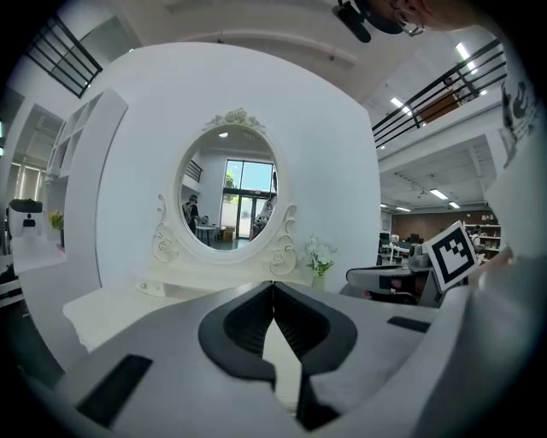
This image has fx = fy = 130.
Looking through the camera, pixel x=343, y=190 is about 0.637 m away.
Depth-wise, pixel x=237, y=260 exceeds pixel x=285, y=328 by 0.420 m.
The depth at pixel x=255, y=161 is 0.570 m.
From the look of it, pixel x=326, y=206 is 0.614 m from the camera.
